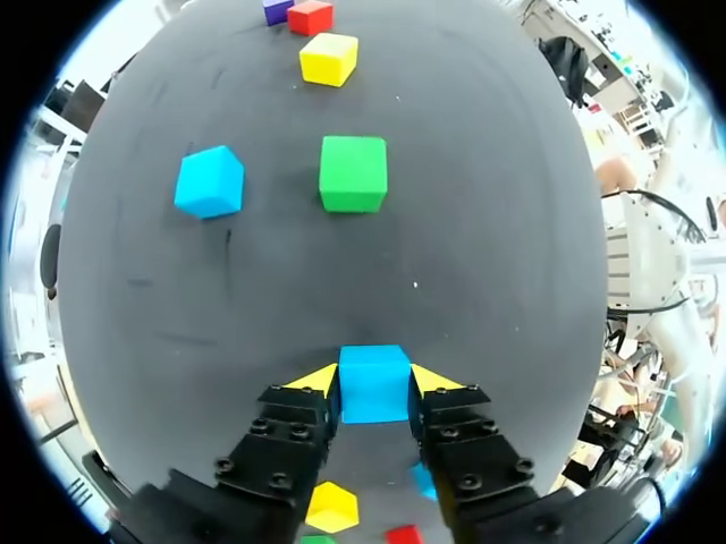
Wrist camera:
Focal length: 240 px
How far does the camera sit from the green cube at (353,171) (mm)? 99 mm
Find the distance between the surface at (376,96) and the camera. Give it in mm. 132 mm
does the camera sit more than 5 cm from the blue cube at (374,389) Yes
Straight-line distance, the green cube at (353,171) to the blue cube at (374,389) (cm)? 10 cm
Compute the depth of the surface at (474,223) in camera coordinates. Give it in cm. 14 cm
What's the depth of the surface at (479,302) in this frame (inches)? 5 in
